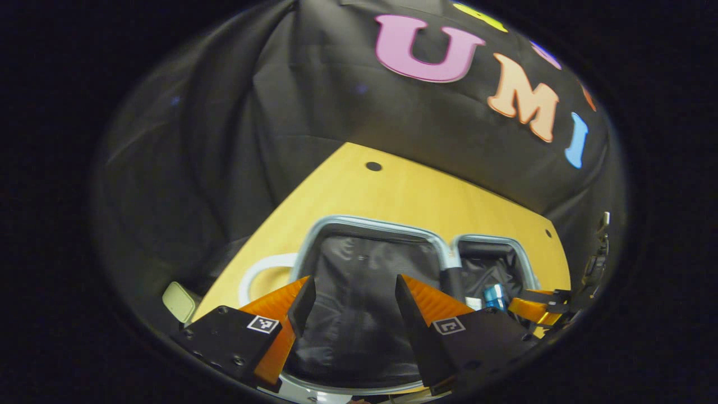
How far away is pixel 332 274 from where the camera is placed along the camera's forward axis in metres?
0.25

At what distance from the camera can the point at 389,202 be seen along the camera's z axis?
0.45m

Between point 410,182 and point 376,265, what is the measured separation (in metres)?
0.35

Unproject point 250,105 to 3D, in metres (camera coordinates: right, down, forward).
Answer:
(-0.401, -0.422, 0.473)

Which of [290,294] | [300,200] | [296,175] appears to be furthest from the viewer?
[296,175]

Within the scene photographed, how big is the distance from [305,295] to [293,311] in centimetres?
2.7

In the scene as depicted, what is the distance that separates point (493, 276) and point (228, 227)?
99.7cm

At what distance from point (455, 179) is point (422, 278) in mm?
505

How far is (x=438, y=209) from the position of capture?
1.497 feet

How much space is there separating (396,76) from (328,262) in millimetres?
575

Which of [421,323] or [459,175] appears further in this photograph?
[459,175]

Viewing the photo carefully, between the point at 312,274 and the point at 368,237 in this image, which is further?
the point at 368,237

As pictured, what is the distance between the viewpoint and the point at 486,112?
382 mm

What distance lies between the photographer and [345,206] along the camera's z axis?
1.343 feet

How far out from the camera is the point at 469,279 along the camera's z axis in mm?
281

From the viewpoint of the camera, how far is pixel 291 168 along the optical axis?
0.75 m

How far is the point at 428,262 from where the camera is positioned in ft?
0.86

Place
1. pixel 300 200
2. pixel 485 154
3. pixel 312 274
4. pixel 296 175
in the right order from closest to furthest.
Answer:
1. pixel 312 274
2. pixel 300 200
3. pixel 485 154
4. pixel 296 175

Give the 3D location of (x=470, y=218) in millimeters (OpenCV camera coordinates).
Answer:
(324, 42, 449)

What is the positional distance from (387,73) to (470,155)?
41.7 cm

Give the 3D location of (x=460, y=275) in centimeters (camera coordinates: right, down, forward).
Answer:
(15.6, 12.2, 22.5)

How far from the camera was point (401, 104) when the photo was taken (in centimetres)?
46.5

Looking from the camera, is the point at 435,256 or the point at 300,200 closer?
the point at 435,256
